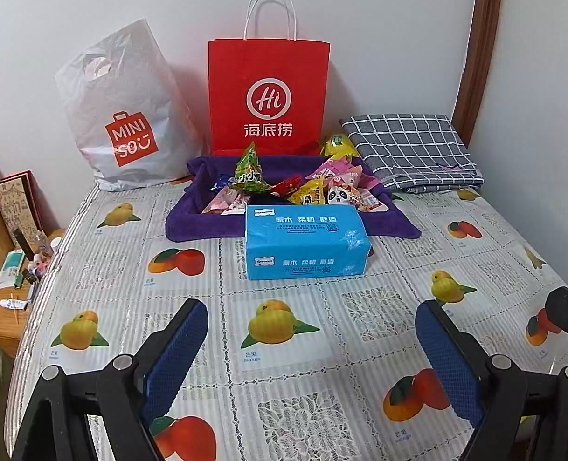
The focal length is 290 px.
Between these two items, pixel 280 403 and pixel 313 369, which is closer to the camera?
pixel 280 403

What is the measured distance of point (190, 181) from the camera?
1.781 ft

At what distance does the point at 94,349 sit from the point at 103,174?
0.357 m

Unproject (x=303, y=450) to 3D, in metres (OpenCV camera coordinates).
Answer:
(0.012, 0.195, 0.199)

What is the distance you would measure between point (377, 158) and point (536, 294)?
409 mm

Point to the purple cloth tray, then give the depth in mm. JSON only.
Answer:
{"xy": [205, 222], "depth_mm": 402}

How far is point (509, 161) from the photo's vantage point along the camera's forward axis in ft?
1.874

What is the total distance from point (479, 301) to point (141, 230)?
1.718 feet

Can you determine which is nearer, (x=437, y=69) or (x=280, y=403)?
(x=280, y=403)

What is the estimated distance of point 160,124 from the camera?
17.84 inches

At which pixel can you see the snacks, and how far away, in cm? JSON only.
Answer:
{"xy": [293, 185], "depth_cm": 46.9}

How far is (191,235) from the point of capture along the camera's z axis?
40.9 centimetres

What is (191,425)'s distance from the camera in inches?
8.31

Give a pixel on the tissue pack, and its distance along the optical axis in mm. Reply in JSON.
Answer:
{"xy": [305, 241], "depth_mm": 336}

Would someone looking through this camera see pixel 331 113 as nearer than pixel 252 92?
No

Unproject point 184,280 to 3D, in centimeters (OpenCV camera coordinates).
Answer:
(-12.9, 6.4, 35.2)

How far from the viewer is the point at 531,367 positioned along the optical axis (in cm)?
23.3

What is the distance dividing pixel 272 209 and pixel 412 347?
0.246m

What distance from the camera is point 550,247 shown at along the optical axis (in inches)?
18.58

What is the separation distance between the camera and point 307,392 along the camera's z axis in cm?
24.6
